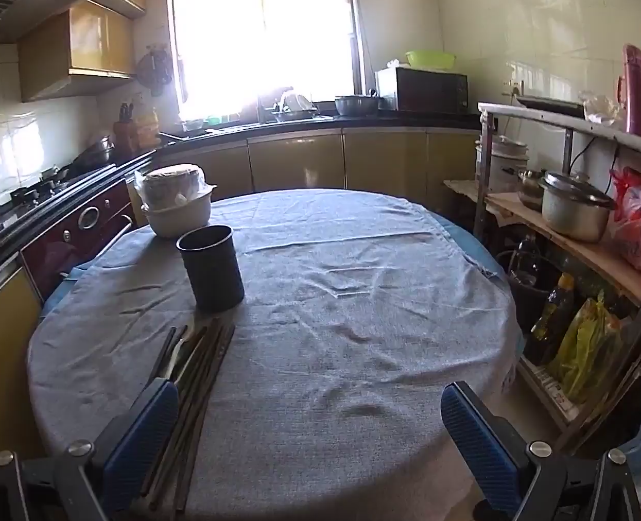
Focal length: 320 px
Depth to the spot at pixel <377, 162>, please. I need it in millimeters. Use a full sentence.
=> The spot at pixel <377, 162> appears at a camera distance of 1443 millimeters.
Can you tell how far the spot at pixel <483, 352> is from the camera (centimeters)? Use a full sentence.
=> From where the picture was taken, the spot at pixel <483, 352> is about 32.4 centimeters away.
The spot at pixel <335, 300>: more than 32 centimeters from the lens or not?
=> yes
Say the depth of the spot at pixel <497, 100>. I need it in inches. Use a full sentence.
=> The camera is separated from the spot at pixel <497, 100> by 52.6 inches.
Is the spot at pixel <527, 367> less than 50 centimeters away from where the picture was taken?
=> no
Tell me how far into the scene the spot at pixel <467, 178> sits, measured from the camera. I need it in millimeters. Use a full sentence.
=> The camera sees the spot at pixel <467, 178> at a depth of 1512 millimeters.
